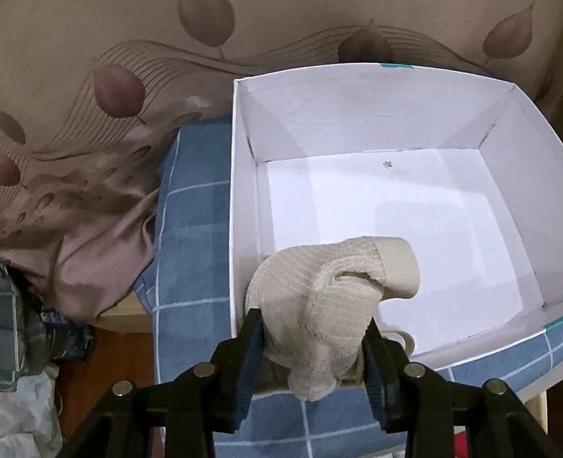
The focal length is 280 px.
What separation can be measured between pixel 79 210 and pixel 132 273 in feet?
0.586

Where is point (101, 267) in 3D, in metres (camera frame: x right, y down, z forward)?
(-0.376, 0.076, 0.494)

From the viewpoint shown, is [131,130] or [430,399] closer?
[430,399]

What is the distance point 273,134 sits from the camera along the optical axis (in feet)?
0.825

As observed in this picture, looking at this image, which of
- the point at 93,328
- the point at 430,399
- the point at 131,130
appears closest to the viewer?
the point at 430,399

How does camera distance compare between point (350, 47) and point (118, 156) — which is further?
point (118, 156)

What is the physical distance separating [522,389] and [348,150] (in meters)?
0.312

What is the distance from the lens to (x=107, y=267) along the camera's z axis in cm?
49.5

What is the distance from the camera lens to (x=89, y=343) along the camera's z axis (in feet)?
2.203

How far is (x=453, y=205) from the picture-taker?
0.238 metres

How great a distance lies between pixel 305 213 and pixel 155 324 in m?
0.180

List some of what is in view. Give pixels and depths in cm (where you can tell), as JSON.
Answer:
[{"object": "blue checked cloth", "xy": [194, 245], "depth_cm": 27.5}, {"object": "leaf-print bedsheet", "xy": [84, 62]}]

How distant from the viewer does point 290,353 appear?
0.102 meters

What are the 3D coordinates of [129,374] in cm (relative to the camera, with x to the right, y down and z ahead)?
(-45.4, 41.0, 65.2)

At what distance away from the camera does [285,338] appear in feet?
0.337

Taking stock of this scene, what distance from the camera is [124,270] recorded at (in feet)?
1.628

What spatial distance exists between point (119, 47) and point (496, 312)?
46.1cm

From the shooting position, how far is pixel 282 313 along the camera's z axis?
0.105 meters
